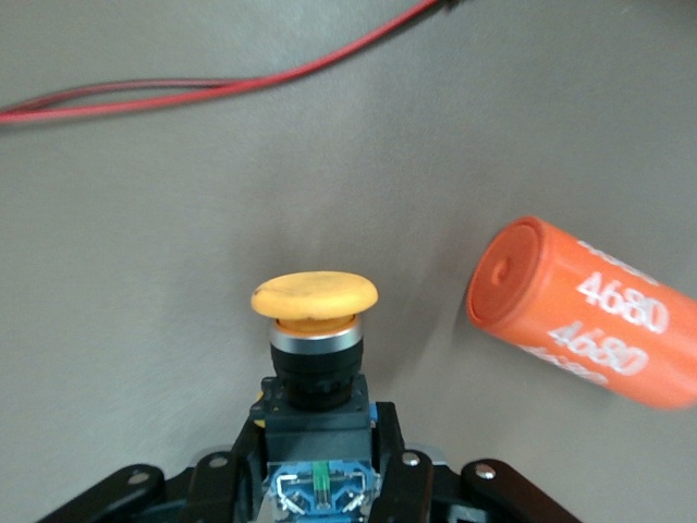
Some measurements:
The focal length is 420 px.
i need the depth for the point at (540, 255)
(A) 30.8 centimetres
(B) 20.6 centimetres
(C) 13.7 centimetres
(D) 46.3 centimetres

C

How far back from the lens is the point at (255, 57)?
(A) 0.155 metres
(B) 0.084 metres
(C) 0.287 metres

A

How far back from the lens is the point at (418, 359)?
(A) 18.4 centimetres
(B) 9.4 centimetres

A

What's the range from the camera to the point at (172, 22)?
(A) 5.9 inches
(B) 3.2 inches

A

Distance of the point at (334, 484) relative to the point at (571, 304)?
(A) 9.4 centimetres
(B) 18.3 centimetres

A

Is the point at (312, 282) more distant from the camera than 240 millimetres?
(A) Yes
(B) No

B

